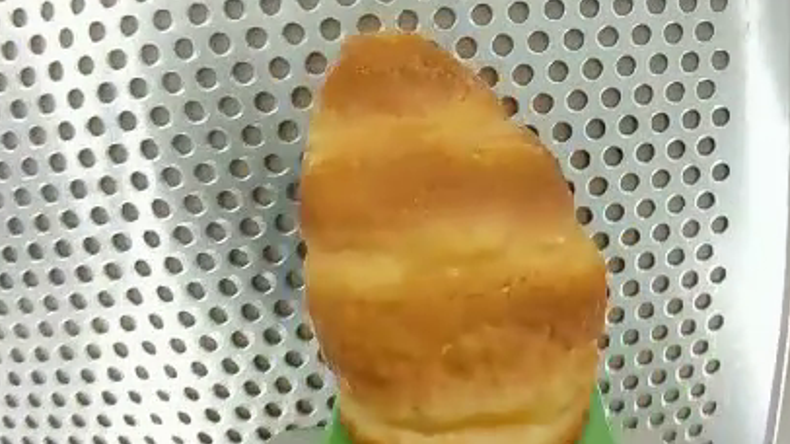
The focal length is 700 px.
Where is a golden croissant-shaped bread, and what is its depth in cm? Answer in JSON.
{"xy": [458, 287], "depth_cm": 10.3}
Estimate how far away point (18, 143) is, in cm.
14.2
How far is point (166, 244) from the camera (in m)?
0.153
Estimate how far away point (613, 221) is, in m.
0.165
